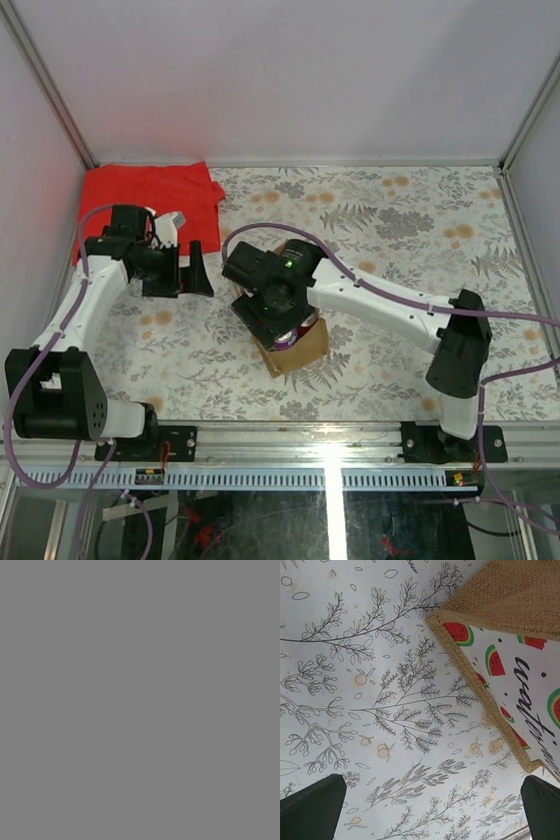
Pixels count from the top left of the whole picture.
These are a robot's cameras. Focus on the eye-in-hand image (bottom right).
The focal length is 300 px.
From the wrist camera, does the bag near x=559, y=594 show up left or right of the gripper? right
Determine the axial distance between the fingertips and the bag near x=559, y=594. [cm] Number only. 10.0
